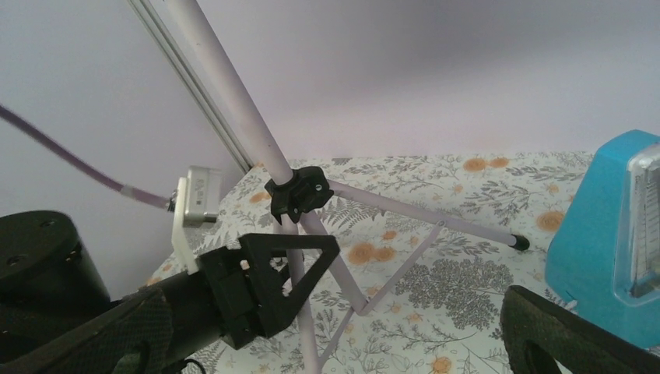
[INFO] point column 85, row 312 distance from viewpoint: 17.5 cm.
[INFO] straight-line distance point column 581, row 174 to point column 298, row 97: 54.1 cm.
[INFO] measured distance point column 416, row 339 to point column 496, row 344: 9.0 cm.
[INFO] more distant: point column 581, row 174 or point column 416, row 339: Point column 581, row 174.
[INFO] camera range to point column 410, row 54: 55.5 cm.
